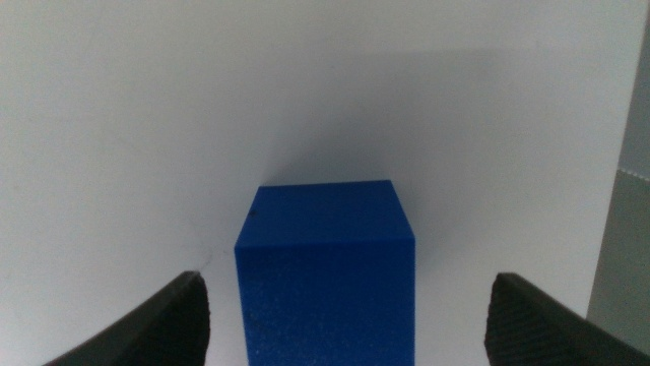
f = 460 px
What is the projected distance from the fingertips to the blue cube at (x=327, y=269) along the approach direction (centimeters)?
around 1.9 centimeters
